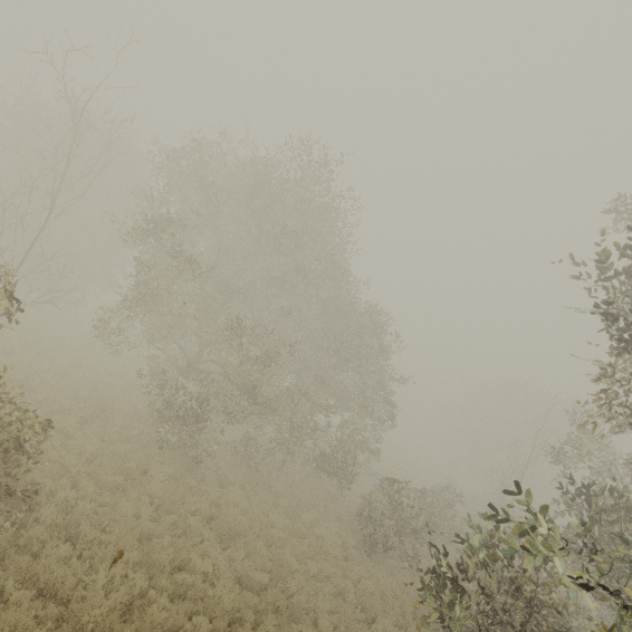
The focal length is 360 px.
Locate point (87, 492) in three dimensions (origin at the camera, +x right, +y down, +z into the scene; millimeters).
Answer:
(-6871, 5323, 10711)

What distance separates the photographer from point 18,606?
7.00m

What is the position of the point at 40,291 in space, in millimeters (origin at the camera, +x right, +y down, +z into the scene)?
(-19752, -1716, 25487)

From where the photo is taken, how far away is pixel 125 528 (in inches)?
395

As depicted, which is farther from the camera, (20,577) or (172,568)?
(172,568)

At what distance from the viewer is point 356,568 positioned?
46.6 ft

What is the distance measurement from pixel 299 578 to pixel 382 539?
654 centimetres

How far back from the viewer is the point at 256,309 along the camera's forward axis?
22162 mm

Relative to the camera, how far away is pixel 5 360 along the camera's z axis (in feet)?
53.7

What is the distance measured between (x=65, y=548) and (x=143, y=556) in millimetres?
1982

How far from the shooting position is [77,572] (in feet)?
26.7

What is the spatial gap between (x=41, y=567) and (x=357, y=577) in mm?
11050

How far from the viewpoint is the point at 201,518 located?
39.5 feet

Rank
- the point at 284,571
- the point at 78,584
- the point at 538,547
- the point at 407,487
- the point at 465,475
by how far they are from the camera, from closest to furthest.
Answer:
the point at 538,547 < the point at 78,584 < the point at 284,571 < the point at 407,487 < the point at 465,475

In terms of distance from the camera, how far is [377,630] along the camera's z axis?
1138cm

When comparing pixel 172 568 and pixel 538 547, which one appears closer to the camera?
pixel 538 547

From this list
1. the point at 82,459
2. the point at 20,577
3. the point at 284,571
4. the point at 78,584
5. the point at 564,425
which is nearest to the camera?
the point at 20,577

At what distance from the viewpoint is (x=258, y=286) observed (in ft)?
70.4

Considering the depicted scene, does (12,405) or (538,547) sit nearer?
(538,547)

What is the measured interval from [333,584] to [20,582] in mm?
9360
